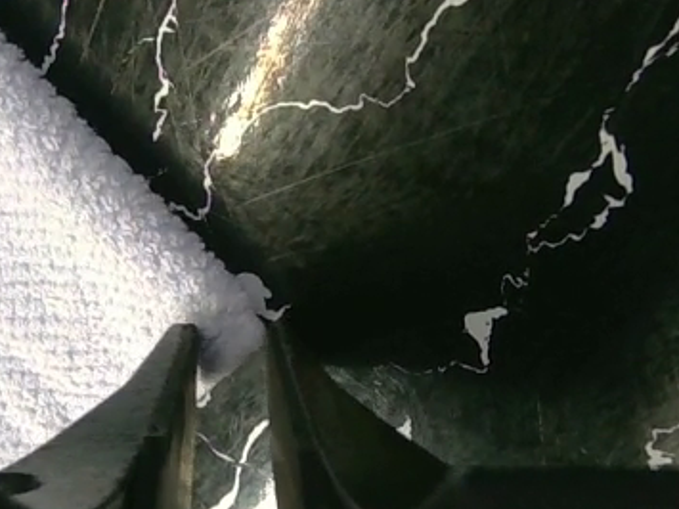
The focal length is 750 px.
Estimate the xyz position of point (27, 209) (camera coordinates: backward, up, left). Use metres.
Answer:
(-0.159, 0.010, 0.069)

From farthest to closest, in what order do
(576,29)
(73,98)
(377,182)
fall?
(73,98)
(377,182)
(576,29)

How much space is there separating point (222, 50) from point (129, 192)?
3.7cm

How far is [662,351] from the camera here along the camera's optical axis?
0.396ft

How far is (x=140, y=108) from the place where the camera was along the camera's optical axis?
5.63 inches

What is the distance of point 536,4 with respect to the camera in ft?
0.354

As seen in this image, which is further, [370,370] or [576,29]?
[370,370]

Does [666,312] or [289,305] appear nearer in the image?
[666,312]

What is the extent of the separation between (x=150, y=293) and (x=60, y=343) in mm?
35

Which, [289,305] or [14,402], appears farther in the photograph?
[14,402]

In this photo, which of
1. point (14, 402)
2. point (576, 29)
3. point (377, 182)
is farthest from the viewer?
point (14, 402)

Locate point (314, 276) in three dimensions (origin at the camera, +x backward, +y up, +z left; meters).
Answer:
(-0.142, -0.004, 0.005)

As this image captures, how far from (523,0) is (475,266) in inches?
1.67

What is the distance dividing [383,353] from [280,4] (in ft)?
0.214

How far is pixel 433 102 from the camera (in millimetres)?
119

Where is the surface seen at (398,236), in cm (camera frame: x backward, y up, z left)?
(-13.1, 0.3, -1.0)

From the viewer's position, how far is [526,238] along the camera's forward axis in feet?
0.401

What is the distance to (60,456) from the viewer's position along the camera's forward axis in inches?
3.13

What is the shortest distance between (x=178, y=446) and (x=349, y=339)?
0.060m

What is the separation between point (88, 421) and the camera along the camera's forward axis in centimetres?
9.2

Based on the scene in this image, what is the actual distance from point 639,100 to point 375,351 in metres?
0.063

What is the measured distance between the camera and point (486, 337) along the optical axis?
0.434 ft

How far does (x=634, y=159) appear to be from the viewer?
111mm
